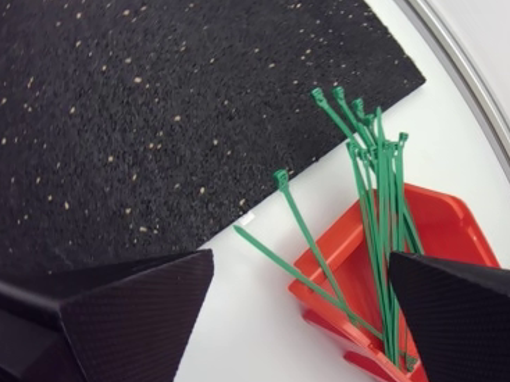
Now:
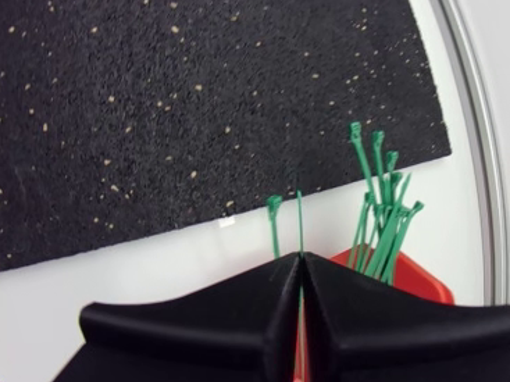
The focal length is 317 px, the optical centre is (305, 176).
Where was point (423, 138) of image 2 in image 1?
[392, 77]
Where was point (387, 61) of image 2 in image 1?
[331, 25]
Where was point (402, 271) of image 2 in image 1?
[414, 200]
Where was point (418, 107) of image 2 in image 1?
[378, 52]
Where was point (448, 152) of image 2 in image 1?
[422, 80]
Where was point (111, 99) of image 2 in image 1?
[111, 158]
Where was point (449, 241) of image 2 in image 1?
[458, 159]
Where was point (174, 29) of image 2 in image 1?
[137, 80]
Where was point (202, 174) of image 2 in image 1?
[209, 187]
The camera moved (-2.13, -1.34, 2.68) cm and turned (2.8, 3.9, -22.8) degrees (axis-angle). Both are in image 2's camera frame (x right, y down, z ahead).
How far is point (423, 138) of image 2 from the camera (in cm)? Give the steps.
Match in image 1: (392, 77)
Lens distortion: too large to triangulate
Estimated depth ≈ 37.5 cm
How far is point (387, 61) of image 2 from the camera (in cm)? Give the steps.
Match in image 1: (331, 25)
Lens distortion: too large to triangulate
Estimated depth ≈ 35.5 cm
